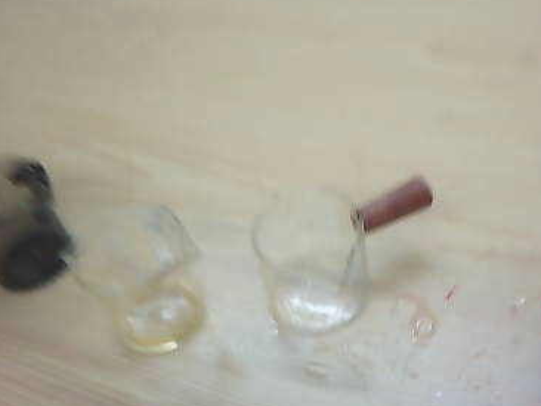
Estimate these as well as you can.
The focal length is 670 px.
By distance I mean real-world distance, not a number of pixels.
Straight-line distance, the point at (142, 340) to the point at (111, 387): 3.0 centimeters.
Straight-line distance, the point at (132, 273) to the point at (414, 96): 24.0 centimeters.
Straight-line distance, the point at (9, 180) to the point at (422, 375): 27.7 centimeters.
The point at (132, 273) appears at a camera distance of 42.6 centimeters.
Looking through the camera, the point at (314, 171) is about 46.0 centimeters away.
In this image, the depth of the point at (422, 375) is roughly 34.6 centimeters.
